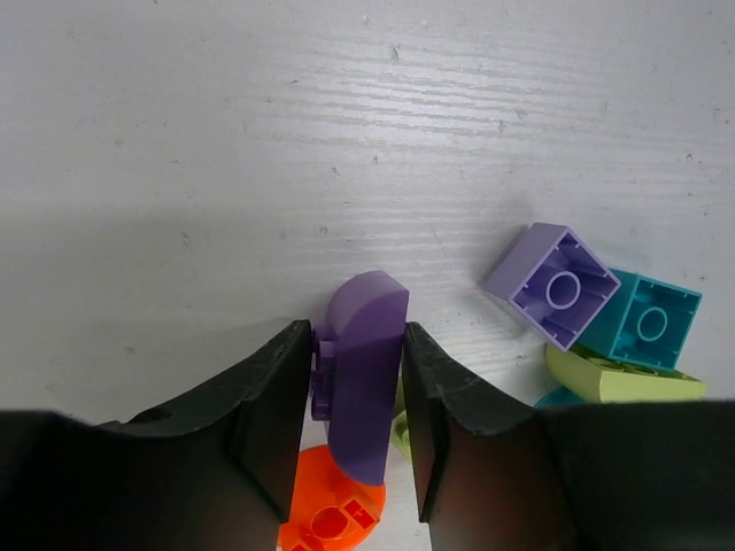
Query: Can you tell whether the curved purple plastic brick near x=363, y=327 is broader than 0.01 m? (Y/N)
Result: Y.
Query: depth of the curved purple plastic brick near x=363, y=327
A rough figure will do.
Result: ~0.13 m.
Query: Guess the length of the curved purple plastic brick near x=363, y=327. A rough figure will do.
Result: ~0.06 m.
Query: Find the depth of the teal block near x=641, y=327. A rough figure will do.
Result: ~0.17 m.
